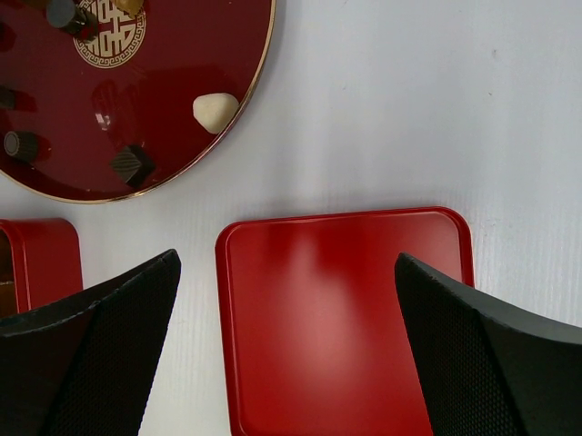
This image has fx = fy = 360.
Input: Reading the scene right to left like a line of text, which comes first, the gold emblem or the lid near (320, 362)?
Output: The lid
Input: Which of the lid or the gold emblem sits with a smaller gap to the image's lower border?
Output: The lid
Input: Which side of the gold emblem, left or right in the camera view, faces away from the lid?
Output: Left
